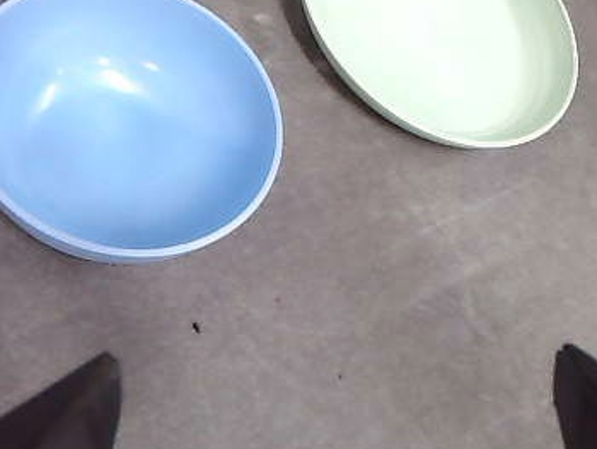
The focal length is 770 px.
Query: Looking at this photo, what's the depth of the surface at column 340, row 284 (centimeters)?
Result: 40.3 cm
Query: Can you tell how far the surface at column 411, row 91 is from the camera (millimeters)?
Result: 466 mm
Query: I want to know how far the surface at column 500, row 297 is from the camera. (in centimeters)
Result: 43.8 cm
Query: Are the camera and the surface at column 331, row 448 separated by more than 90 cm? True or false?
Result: false
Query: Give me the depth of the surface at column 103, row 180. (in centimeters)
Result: 36.9 cm
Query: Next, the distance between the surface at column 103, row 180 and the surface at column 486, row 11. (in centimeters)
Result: 29.5 cm
